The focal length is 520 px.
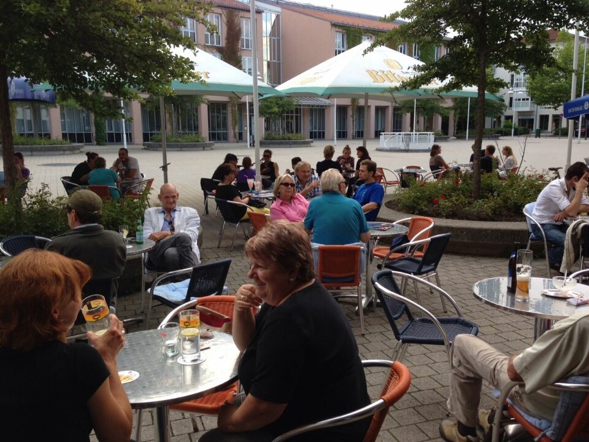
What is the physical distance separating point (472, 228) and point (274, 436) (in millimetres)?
6020

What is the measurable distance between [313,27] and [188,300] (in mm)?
48056

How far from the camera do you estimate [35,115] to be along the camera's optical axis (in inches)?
1223

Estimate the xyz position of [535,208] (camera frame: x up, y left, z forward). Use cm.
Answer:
(16, -302, 655)

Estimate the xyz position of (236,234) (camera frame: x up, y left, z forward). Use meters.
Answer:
(-0.23, 0.97, 8.73)

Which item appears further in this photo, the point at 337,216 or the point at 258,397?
the point at 337,216

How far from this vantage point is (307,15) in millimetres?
48500

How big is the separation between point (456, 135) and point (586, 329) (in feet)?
183

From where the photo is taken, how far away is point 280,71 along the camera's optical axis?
50625 millimetres

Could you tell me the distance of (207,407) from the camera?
8.39ft

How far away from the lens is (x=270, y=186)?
1131 centimetres

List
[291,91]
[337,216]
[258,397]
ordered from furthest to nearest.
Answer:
[291,91]
[337,216]
[258,397]

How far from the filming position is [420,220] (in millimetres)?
6113

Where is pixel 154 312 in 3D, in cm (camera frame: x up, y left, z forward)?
(-91, 140, 521)

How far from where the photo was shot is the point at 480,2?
8500mm

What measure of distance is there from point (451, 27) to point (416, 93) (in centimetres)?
345

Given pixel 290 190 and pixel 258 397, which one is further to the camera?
pixel 290 190

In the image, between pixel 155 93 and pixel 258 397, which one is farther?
pixel 155 93

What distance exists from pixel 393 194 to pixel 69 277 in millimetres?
9269

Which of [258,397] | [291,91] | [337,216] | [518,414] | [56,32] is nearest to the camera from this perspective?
[258,397]

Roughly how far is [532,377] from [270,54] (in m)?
50.0

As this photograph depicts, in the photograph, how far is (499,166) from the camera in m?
13.2

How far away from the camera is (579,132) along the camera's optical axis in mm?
41812
